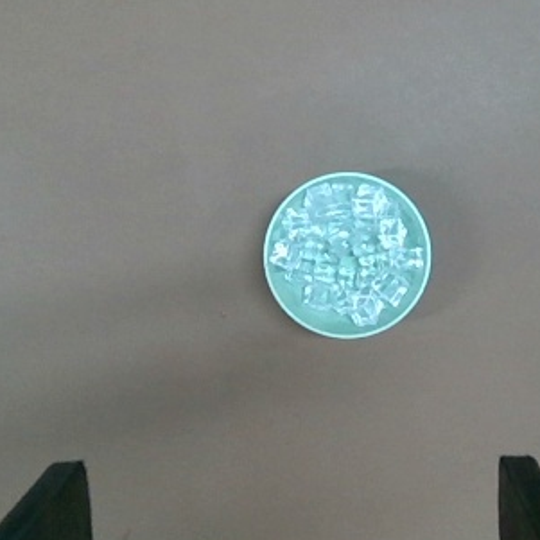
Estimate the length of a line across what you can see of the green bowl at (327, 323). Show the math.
True span ~ 13.4 cm
Opposite edges: (348, 173), (348, 338)
Span in pixels = 338 - 173 = 165 px
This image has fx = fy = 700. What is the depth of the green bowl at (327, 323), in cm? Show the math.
Depth = focal length * true span / span in pixels = 700 * 13.4 / 165 = 56.8 cm
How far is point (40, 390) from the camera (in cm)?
62.5
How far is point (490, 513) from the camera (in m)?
0.625
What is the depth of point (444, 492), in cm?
62.4
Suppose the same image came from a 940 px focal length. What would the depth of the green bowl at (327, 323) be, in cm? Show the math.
Depth = focal length * true span / span in pixels = 940 * 13.4 / 165 = 76.3 cm
